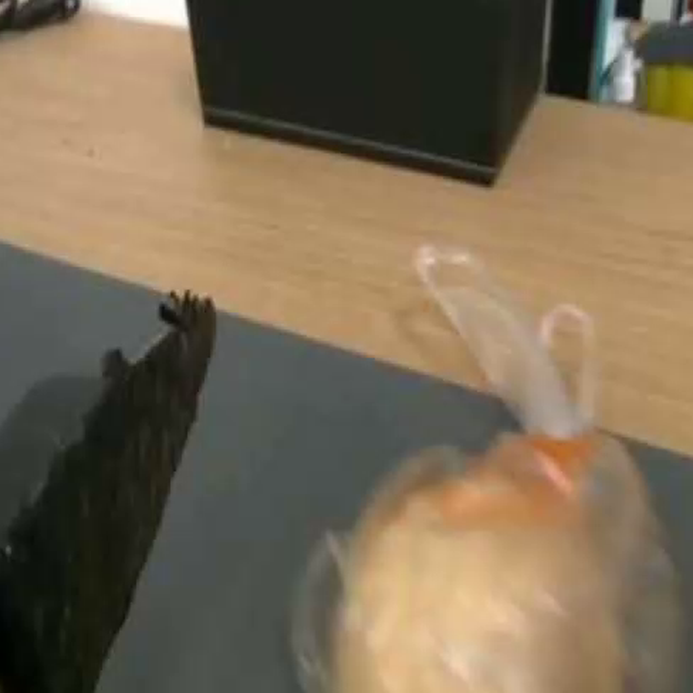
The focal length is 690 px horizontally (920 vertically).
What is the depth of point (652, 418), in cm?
25.7
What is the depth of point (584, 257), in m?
0.324
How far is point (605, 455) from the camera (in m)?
0.178
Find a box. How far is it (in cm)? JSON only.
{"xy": [367, 20], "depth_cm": 37.0}
